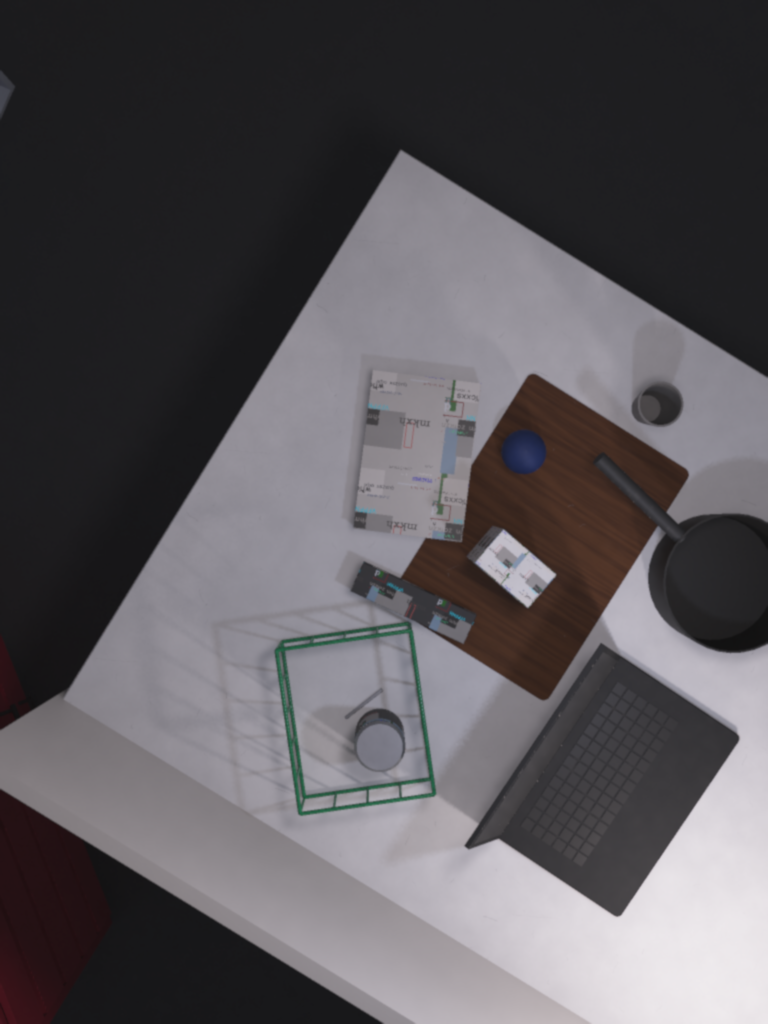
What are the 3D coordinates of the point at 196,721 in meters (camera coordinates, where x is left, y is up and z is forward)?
(0.285, -0.318, 1.865)

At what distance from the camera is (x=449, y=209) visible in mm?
1854

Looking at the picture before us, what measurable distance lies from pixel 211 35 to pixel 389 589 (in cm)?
134.5

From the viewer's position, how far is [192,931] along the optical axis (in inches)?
100.24

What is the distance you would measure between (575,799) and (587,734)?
10.0cm

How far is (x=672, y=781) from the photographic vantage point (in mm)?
1856

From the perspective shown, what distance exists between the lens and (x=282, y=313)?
252.8 centimetres

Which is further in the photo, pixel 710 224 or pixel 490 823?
pixel 710 224

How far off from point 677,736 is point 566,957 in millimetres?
379

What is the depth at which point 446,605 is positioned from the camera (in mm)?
1826

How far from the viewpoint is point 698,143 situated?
99.43 inches

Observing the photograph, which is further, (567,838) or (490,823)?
(567,838)

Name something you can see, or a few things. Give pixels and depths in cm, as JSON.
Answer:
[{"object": "box", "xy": [511, 565], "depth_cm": 169.9}, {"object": "cup", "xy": [658, 404], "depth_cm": 185.6}]

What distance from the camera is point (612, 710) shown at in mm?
1854

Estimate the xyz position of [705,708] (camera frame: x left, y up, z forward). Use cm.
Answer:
(-48.9, -29.9, 186.7)

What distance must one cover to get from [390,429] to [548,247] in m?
0.367

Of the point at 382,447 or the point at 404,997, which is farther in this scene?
the point at 382,447

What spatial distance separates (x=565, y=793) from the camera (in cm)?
185.5
